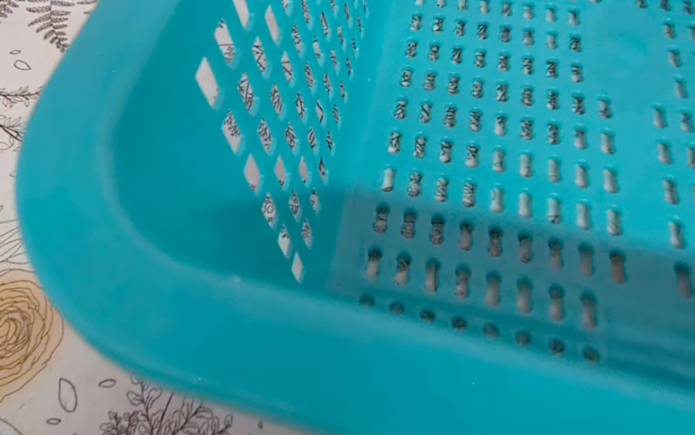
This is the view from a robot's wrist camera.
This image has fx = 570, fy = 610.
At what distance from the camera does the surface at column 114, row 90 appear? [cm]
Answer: 7.9
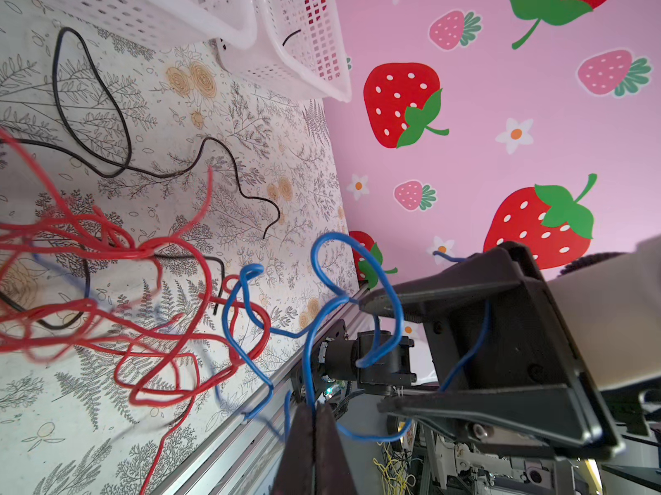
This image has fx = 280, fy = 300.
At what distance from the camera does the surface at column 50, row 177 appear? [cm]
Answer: 19.2
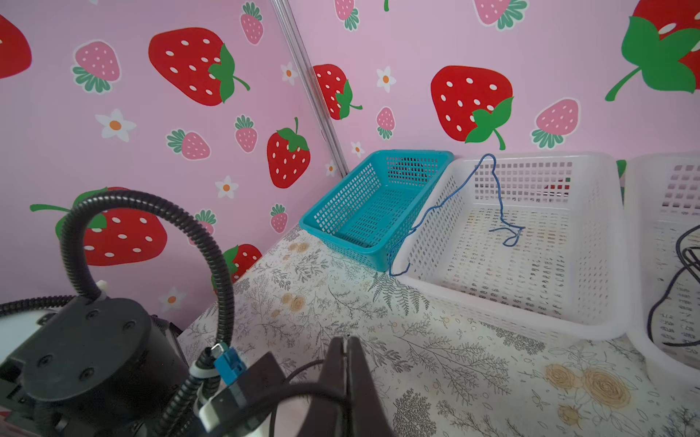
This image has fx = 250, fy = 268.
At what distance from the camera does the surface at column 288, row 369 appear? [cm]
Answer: 44.6
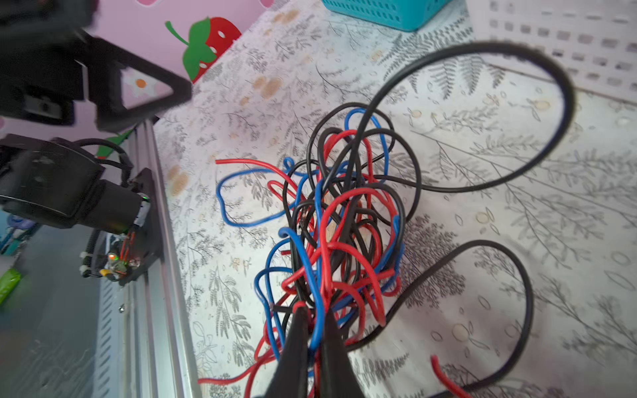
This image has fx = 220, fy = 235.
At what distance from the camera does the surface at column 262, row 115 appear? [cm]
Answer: 32.9
